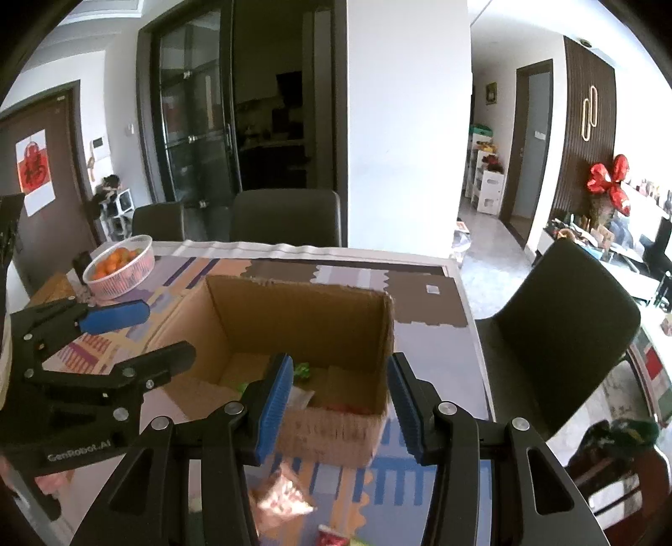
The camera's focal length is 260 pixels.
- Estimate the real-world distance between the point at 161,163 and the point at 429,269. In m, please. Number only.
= 2.003
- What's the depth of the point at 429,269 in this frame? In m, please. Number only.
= 0.575
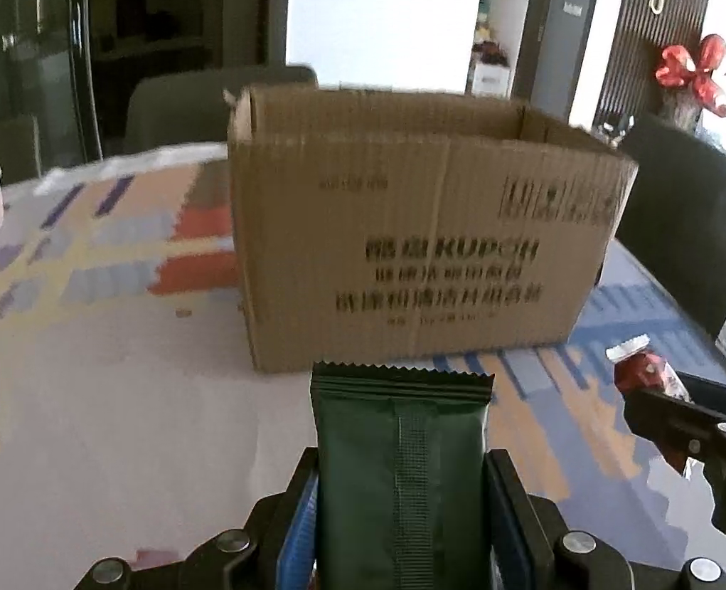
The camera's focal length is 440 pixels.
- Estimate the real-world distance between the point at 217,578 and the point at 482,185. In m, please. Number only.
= 0.202
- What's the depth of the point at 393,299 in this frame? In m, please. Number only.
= 0.249
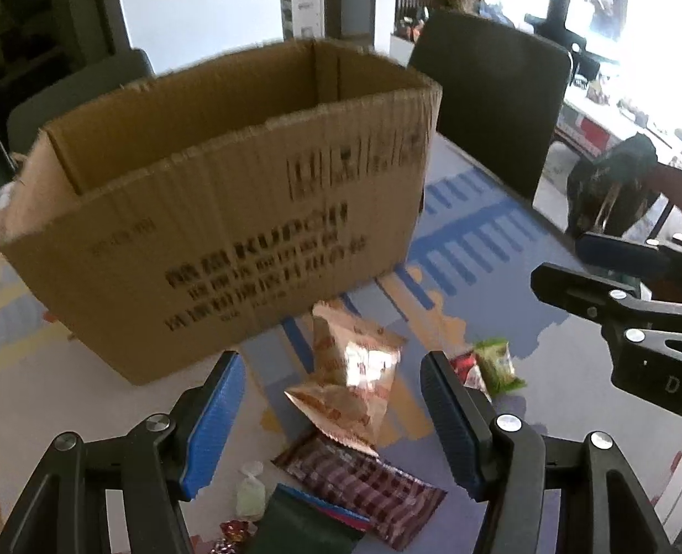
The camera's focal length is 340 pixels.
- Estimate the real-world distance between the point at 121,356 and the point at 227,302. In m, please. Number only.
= 0.077
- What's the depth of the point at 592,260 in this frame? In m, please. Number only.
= 0.154
